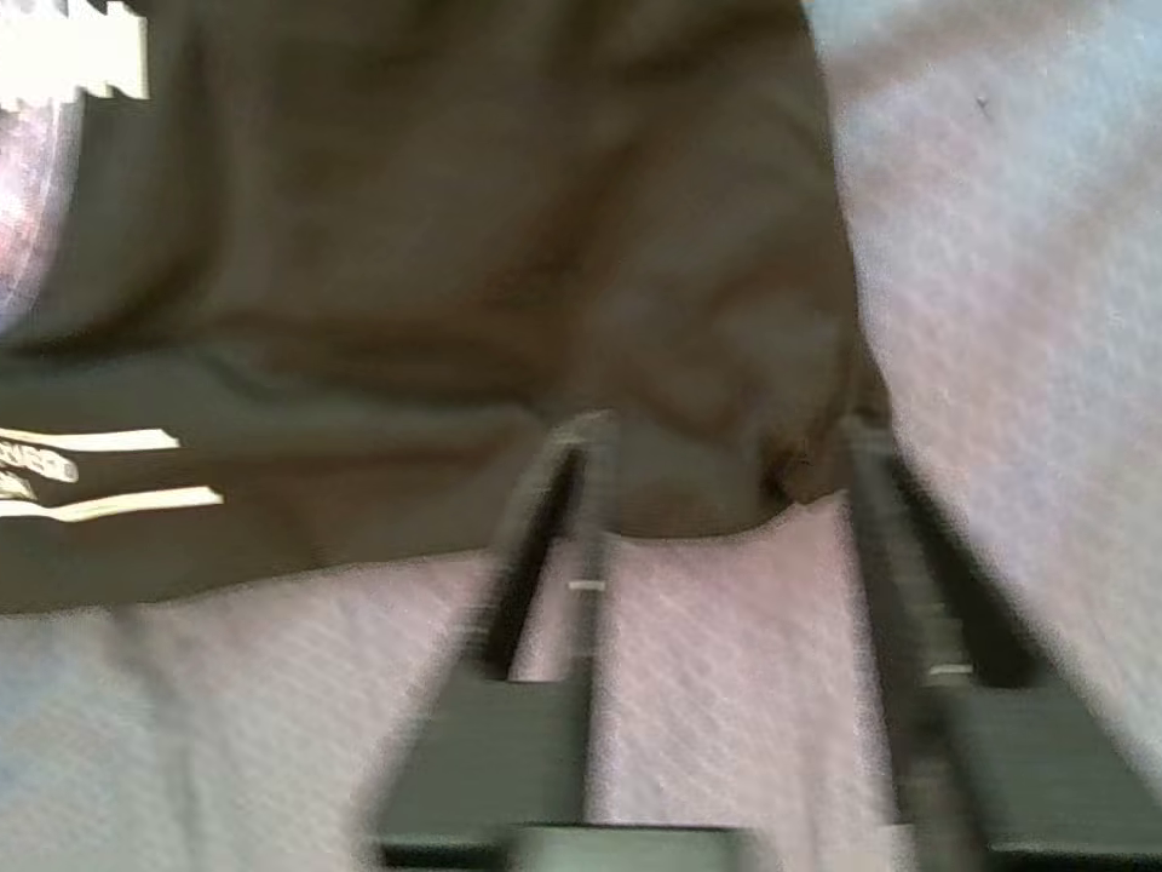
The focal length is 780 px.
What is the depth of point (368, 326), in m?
0.191
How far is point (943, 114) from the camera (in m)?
0.178
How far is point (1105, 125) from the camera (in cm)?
17.5
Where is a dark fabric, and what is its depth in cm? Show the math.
Pixel: (452, 222)
Edge pixels: (31, 311), (845, 240)
Span in the image = √((845 - 31)² + (311 - 240)²) = 817 px
Physical span ≈ 20.2 cm
Depth = focal length · physical span / span in the image = 780 · 20.2 / 817 = 19.3 cm
